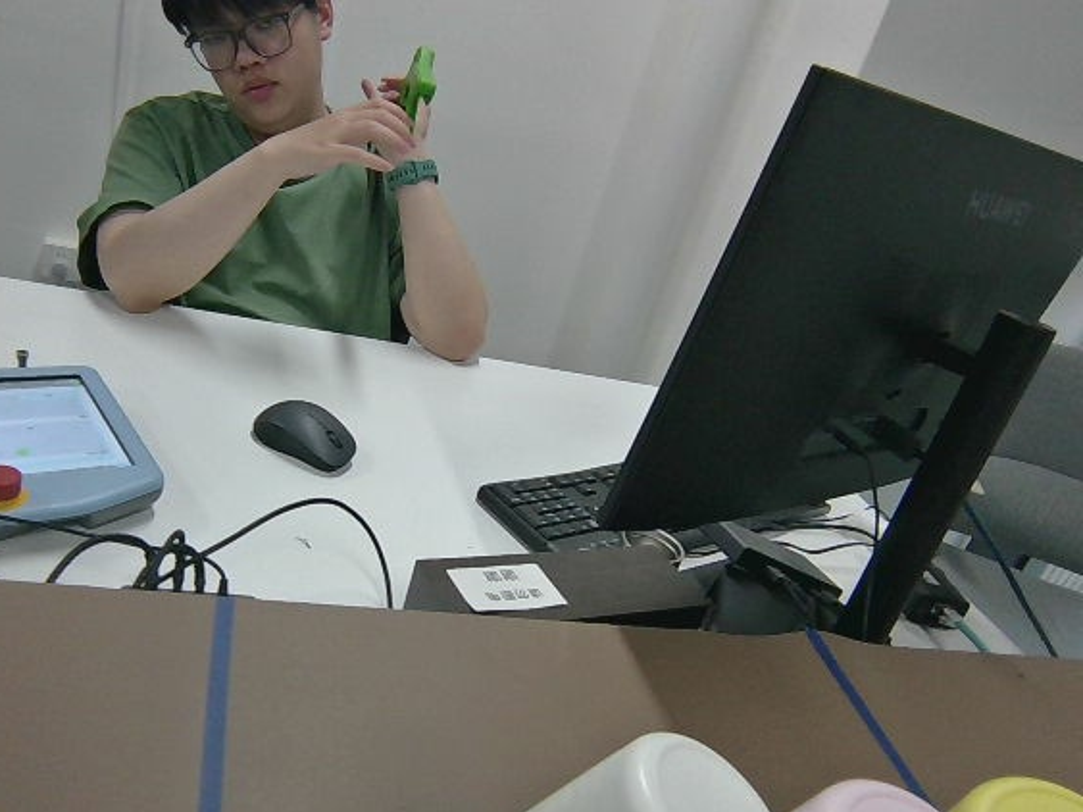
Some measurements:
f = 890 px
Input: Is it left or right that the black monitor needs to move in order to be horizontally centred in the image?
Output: Left
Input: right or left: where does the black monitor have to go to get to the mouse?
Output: Left
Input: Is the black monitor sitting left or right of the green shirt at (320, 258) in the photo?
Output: Right
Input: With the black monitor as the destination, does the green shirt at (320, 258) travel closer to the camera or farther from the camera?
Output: Closer
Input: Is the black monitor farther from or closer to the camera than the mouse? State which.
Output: Closer
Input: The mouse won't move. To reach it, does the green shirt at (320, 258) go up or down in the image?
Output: Down
